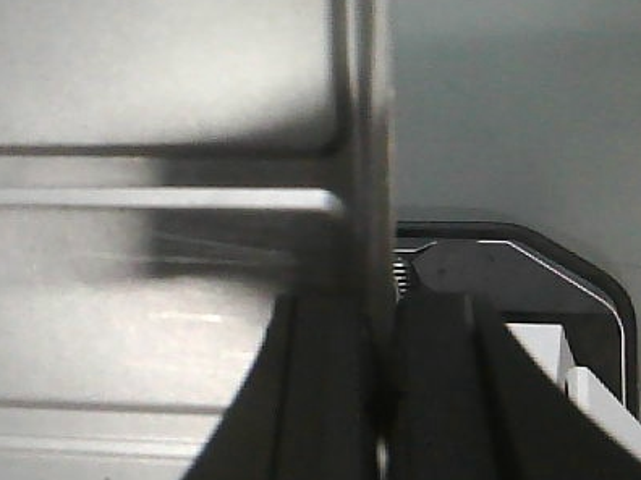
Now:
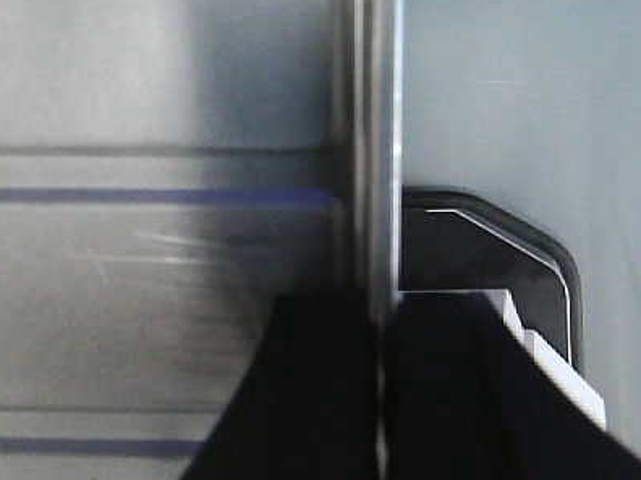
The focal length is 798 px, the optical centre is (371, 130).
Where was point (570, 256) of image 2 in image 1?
[627, 295]
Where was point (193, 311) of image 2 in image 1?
hidden
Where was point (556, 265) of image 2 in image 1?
[611, 303]
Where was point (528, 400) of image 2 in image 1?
on the gripper
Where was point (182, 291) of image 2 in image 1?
hidden
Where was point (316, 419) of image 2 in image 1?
on the gripper
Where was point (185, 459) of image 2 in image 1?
out of view
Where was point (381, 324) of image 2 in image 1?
on the gripper
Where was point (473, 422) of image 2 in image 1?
on the gripper
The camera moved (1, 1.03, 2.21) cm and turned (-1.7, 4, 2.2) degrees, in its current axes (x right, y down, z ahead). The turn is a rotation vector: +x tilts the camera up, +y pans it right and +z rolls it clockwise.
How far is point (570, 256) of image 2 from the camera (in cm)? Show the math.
In image 1: (627, 295)
Lens distortion: small
With the camera's turn undone = (627, 295) rotated by (1.7, -4, -2.2) degrees = (571, 259)
Disparity in y = 259 - 256 = 3 px, too small to triangulate
Estimated depth: about 104.5 cm
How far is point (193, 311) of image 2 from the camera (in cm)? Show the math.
In image 1: hidden, so can't triangulate
Estimated depth: about 12.5 cm
